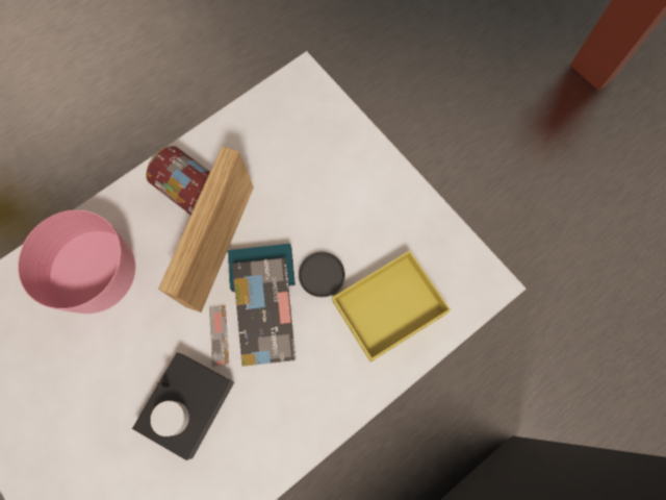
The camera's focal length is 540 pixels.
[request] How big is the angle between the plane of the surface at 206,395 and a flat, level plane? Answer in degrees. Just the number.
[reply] 0
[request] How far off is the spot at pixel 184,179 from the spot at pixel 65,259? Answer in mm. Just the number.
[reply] 241
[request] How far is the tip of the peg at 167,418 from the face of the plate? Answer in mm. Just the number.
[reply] 25
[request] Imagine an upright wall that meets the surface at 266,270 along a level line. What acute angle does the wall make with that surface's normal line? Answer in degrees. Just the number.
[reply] 12
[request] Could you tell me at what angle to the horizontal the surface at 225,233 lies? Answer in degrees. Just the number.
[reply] 90
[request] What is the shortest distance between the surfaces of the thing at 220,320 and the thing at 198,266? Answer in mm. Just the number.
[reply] 8
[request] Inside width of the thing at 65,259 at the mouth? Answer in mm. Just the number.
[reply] 148
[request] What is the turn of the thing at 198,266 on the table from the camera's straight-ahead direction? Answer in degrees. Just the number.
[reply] 23
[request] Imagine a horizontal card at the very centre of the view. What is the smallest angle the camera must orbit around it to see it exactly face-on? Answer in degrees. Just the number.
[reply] 17
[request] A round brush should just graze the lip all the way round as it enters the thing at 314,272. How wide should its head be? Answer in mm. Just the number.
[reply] 71
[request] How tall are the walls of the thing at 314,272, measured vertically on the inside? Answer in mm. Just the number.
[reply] 9
